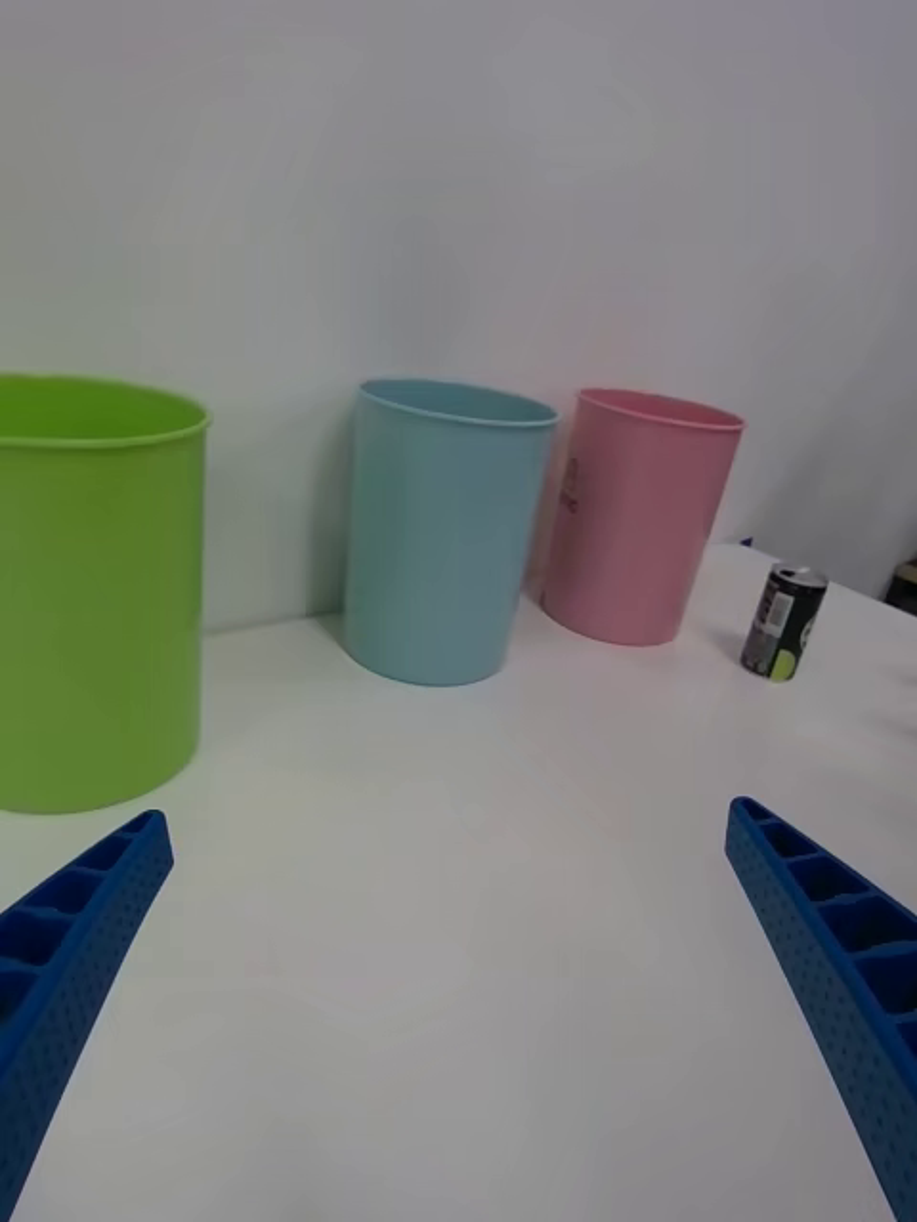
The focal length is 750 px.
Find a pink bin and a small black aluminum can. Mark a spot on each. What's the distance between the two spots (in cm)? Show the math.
Pink bin: pixel (633, 512), depth ≈ 65.1 cm
Small black aluminum can: pixel (782, 623), depth ≈ 66.4 cm
Offset in the image plane ≈ 16.6 cm
Depth offset = 66.4 − 65.1 = 1.3 cm
Straight-line distance = √(offset in the image plane² + depth offset²) = √(16.6² + 1.3²) = 16.7 cm
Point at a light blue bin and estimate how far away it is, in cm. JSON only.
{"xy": [446, 529], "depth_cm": 52.6}
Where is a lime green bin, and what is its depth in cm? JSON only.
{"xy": [86, 587], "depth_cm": 37.1}
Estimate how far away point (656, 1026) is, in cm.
34.6
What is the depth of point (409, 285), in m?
0.592
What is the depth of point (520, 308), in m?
0.663
